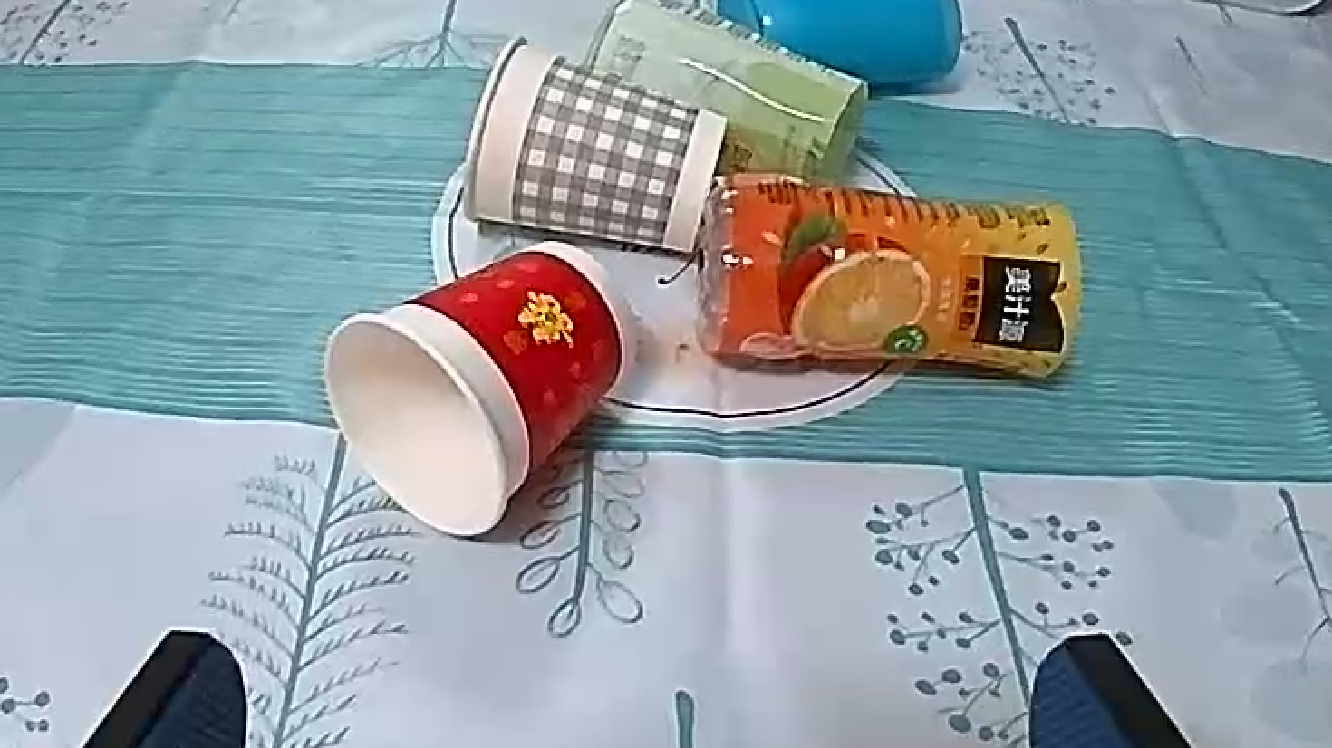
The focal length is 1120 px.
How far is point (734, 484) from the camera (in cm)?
35.6
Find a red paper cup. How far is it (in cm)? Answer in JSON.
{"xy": [453, 393], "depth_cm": 32.3}
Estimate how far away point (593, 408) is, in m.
0.343
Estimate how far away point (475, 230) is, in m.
0.438
